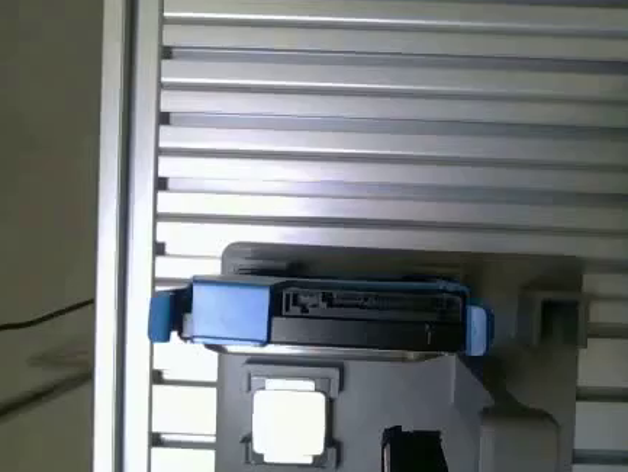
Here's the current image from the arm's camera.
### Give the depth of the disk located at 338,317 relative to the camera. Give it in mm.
192 mm

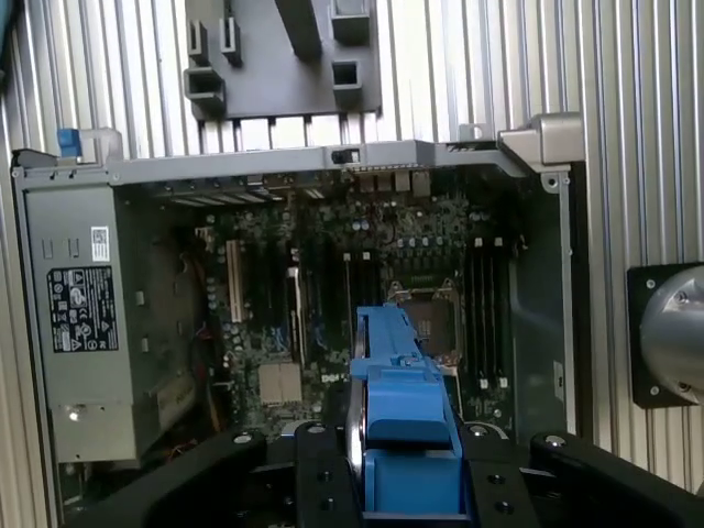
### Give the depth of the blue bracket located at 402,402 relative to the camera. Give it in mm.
96 mm

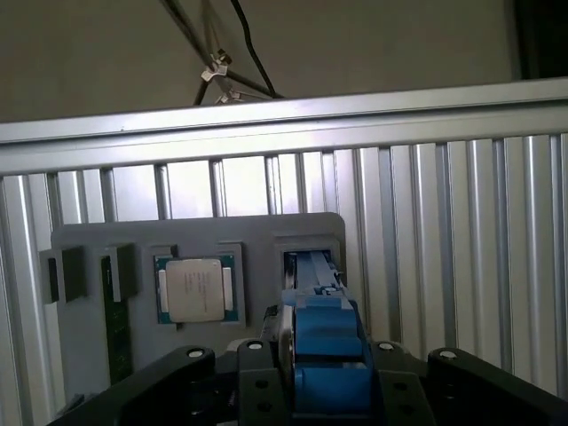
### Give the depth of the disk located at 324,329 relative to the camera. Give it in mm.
103 mm

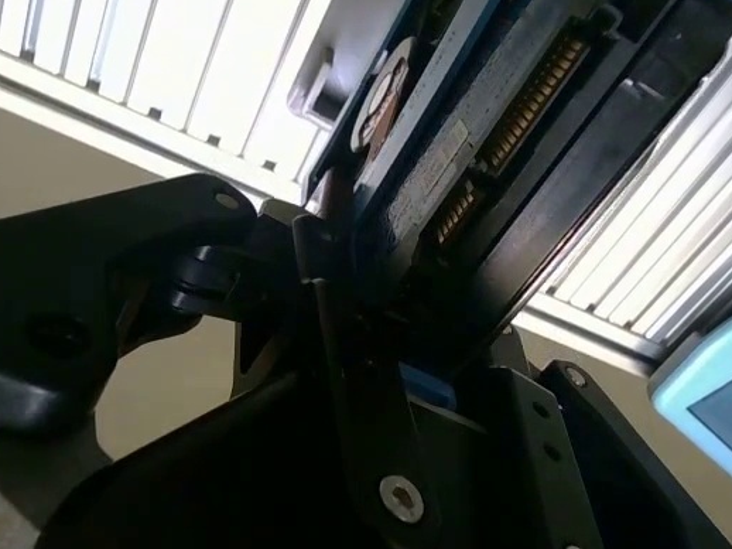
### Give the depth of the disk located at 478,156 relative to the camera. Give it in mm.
102 mm

